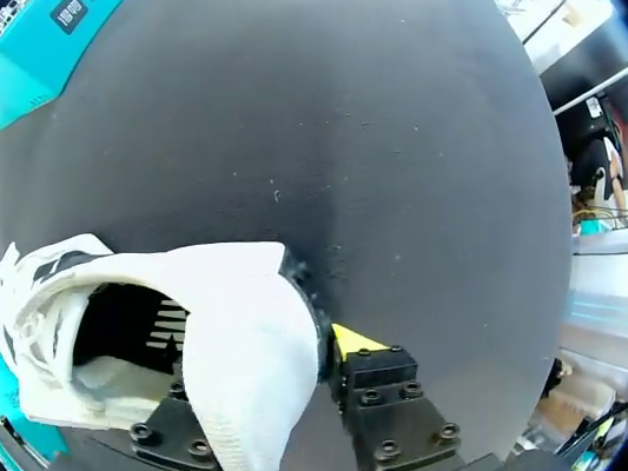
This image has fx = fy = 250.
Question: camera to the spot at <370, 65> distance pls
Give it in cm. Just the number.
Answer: 16.8

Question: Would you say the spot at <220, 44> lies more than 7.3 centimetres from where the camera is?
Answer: Yes.

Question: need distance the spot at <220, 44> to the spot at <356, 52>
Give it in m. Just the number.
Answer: 0.120

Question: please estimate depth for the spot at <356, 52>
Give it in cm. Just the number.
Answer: 16.9

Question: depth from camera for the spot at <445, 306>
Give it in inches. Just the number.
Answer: 6.3

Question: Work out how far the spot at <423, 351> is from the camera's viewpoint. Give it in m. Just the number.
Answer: 0.157

